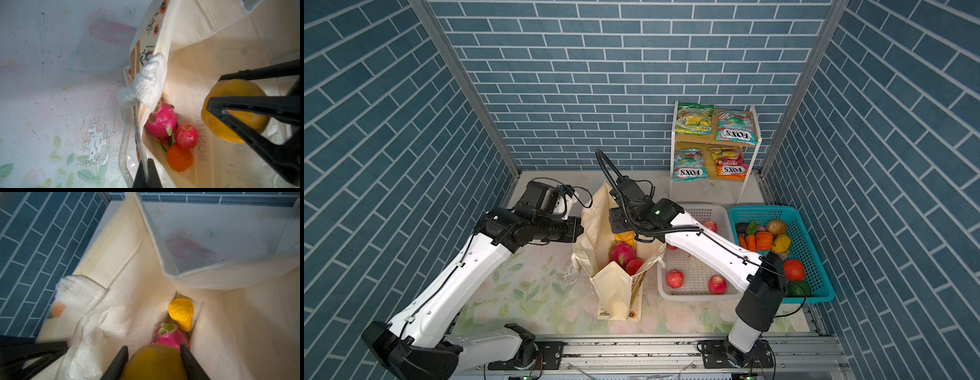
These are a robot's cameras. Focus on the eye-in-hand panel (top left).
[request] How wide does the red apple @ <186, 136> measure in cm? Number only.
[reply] 5.2
